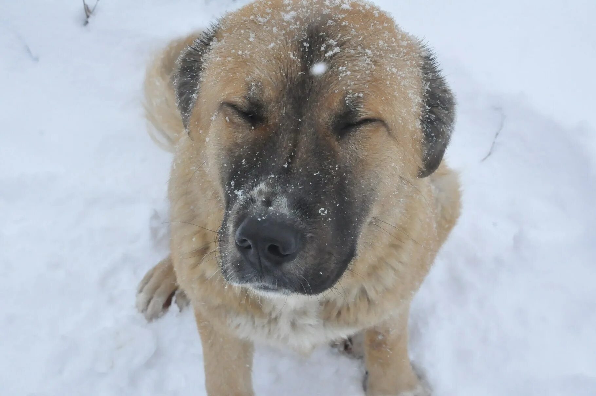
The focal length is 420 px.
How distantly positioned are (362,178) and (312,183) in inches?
10.7

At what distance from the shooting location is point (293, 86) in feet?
5.16

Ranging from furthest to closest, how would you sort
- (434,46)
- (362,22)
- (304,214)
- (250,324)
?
(434,46)
(250,324)
(362,22)
(304,214)

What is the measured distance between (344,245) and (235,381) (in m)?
1.22

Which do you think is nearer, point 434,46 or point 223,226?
point 223,226

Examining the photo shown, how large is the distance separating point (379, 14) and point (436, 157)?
70 centimetres

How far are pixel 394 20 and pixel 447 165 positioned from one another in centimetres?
152

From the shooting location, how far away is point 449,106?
1.98 m

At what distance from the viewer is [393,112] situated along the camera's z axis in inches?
66.3

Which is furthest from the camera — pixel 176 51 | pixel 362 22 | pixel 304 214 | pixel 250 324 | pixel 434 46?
pixel 434 46

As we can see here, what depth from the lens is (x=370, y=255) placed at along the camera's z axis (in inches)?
79.0

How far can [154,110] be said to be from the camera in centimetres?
341

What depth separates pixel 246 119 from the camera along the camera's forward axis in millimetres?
1686

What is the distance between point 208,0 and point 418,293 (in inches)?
158

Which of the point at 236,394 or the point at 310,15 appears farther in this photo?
the point at 236,394

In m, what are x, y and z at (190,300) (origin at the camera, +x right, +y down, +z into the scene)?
(-0.65, 0.62, 2.53)

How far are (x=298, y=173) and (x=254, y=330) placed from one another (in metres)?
1.04

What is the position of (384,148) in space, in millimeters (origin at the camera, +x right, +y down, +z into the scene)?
(356, -204, 1709)

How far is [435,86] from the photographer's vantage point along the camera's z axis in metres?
1.97

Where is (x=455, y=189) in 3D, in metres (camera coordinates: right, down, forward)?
(1.07, -0.06, 2.83)

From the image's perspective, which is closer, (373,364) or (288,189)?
(288,189)

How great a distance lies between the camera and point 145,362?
262 cm

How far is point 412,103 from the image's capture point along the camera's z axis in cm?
180
